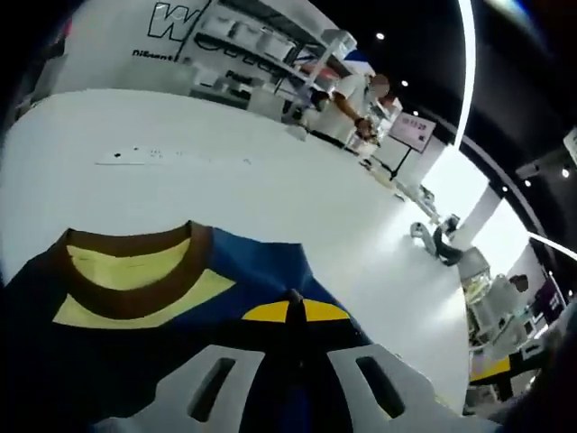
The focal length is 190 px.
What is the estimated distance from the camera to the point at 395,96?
138.84 inches

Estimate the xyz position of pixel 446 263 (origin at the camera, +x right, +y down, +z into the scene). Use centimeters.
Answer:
(57.5, 17.8, 52.9)

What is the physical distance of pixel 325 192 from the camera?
0.405 metres

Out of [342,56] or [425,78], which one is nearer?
[342,56]

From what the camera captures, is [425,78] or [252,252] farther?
[425,78]

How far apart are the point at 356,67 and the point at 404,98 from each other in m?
1.793

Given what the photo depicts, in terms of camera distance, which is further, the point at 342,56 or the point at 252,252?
the point at 342,56

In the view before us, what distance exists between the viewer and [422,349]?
16.2 cm

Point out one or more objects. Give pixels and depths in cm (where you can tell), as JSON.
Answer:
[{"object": "white table", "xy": [270, 189], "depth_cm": 29.0}, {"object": "garment", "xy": [135, 307]}]

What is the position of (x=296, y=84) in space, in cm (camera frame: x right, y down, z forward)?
(4.6, -203.5, 245.2)

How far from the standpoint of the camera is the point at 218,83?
163.5cm

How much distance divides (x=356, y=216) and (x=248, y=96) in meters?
1.988

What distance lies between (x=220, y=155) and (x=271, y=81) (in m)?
2.750

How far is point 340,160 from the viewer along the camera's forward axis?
90.1 centimetres

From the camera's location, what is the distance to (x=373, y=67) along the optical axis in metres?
2.907

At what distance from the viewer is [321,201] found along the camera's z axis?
35.3 cm

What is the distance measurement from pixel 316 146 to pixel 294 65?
7.696 ft

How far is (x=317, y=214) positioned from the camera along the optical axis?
304 millimetres
